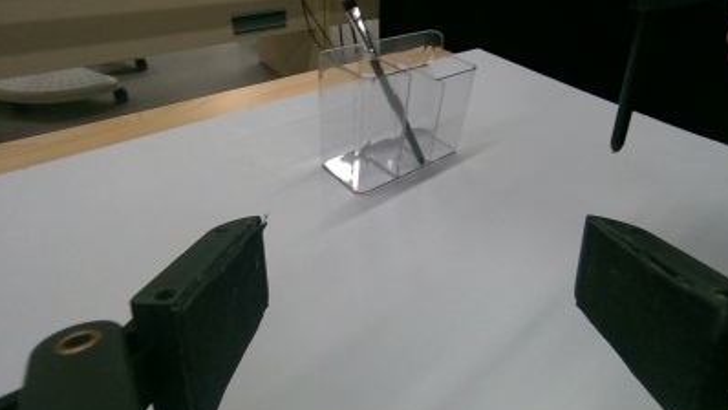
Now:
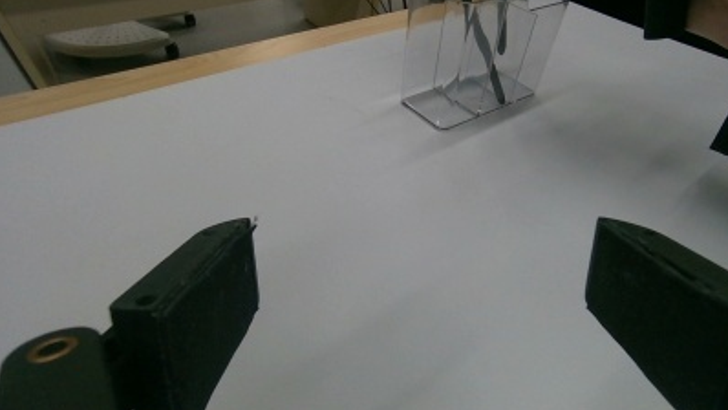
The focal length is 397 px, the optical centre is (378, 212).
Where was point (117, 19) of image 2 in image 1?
[57, 67]
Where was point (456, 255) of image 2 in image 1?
[362, 334]
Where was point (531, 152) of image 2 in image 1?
[449, 214]
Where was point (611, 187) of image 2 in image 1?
[525, 248]
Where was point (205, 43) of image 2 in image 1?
[157, 87]
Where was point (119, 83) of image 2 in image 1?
[26, 148]
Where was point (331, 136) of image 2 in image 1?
[246, 204]
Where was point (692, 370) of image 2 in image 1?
on the gripper
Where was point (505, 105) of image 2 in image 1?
[425, 165]
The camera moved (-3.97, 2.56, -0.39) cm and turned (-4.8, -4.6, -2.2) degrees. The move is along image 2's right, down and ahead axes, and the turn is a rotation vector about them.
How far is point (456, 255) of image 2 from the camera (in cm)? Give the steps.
In image 1: (362, 334)
Lens distortion: small
With the camera's turn undone = (362, 334) rotated by (4.8, 4.6, 2.2) degrees = (390, 298)
Disparity in x = 390 - 456 = -66 px
Pixels from centre = 390 - 378 = 12 px
Depth = (focal length * move right - pixels from centre * move ahead) / disparity = (397 * (-3.97) - 12 * (-0.39)) / (-66) = (-1576.09 - (-4.68)) / (-66) = -1571.41 / (-66) = 23.8 cm
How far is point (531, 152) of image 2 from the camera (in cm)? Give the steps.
In image 1: (449, 214)
Lens distortion: small
With the camera's turn undone = (449, 214) rotated by (4.8, 4.6, 2.2) degrees = (483, 184)
Disparity in x = 483 - 531 = -48 px
Pixels from centre = 483 - 378 = 105 px
Depth = (focal length * move right - pixels from centre * move ahead) / disparity = (397 * (-3.97) - 105 * (-0.39)) / (-48) = (-1576.09 - (-40.95)) / (-48) = -1535.14 / (-48) = 32.0 cm
